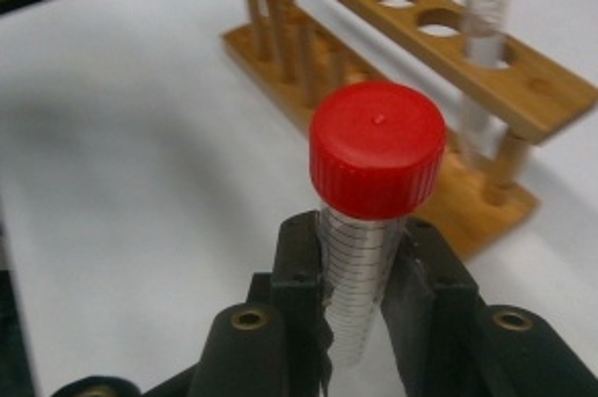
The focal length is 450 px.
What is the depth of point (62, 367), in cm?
21.2
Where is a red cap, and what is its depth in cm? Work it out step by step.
Position in the image: (379, 129)
Edges: (377, 82), (377, 217)
Size in the image = 217 − 82 = 135 px
Real size ≈ 1.8 cm
Depth = focal length × real size / size in the image = 450 × 1.8 / 135 = 6.0 cm
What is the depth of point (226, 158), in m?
0.28
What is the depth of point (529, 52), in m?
0.19
